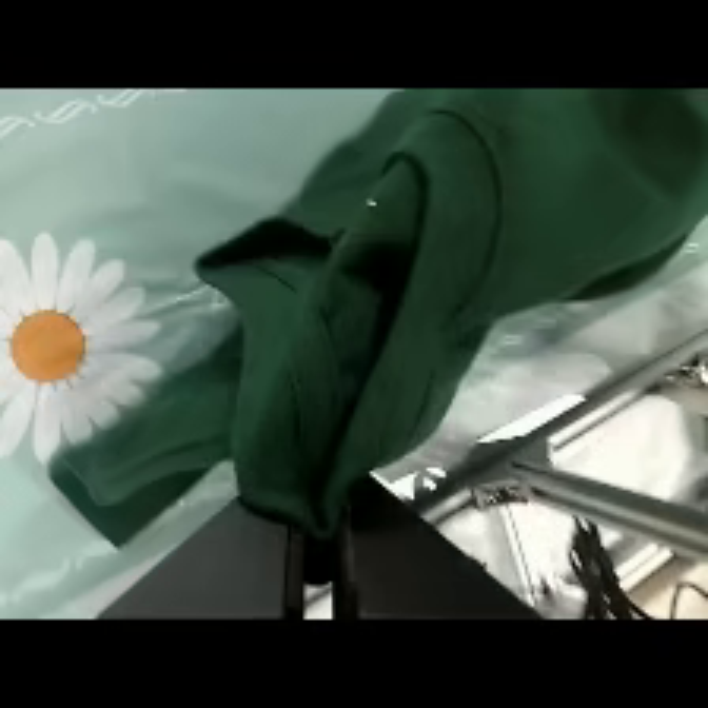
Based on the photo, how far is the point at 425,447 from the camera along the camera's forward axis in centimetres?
52.3

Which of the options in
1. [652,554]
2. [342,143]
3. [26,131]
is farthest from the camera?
[652,554]

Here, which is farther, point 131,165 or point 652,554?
point 652,554

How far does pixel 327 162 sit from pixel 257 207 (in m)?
0.055

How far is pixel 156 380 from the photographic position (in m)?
0.436

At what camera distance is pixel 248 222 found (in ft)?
1.510

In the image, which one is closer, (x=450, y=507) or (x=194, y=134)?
(x=194, y=134)

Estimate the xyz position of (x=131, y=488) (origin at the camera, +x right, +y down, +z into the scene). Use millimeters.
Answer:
(-109, 67, 415)

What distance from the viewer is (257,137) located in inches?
18.13

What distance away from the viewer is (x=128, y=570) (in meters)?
0.431

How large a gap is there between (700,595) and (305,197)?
0.493 metres

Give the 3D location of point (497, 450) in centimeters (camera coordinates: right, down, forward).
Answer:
(12.2, 6.1, 55.2)

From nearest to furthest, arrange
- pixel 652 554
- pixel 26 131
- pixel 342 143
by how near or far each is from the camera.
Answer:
pixel 26 131
pixel 342 143
pixel 652 554

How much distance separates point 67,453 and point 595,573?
414 millimetres

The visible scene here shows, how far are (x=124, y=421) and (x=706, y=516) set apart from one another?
325 millimetres

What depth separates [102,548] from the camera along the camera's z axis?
1.397ft

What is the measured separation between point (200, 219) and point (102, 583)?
0.708 ft

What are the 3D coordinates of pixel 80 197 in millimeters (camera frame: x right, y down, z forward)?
(-137, -93, 416)

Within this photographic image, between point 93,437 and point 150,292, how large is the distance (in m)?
0.088

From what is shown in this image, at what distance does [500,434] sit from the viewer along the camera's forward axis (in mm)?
555

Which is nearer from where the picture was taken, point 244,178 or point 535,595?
point 244,178

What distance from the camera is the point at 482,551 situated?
54.8 centimetres

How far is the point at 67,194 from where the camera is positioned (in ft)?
1.356
